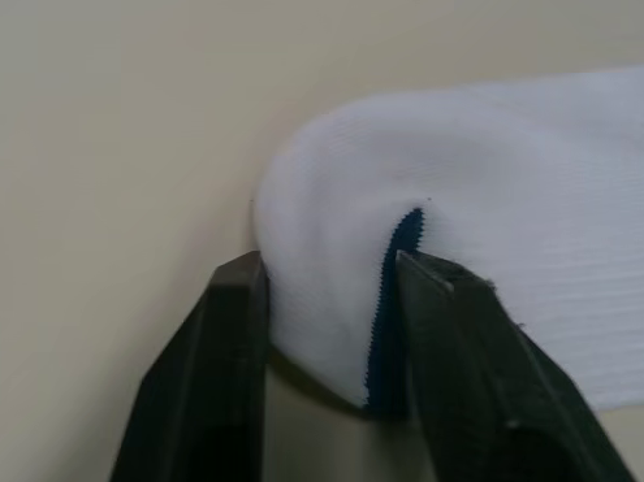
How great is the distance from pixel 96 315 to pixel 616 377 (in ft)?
0.321

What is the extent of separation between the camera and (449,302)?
0.074 meters

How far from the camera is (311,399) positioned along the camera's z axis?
0.310 ft

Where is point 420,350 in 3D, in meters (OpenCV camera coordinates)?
(0.015, 0.016, 0.080)

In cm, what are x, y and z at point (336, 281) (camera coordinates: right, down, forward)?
(0.3, 0.7, 9.5)

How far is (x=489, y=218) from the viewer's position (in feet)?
0.354

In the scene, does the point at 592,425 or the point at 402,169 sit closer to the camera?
the point at 592,425

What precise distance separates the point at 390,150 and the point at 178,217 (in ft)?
0.158

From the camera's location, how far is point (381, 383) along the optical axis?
9.1 centimetres

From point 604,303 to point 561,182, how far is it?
0.027 metres

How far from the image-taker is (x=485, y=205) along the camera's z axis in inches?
4.29

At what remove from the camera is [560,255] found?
0.345ft

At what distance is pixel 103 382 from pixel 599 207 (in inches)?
4.15

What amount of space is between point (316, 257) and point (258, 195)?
20 millimetres

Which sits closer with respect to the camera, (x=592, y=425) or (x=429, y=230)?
(x=592, y=425)

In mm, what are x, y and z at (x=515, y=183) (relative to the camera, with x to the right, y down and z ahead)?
(41, -12, 112)

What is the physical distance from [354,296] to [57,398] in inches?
2.30

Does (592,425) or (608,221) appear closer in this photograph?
(592,425)

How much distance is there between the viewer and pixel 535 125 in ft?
0.394

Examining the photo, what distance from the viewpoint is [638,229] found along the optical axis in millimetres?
109

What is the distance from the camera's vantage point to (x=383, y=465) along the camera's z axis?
89 mm
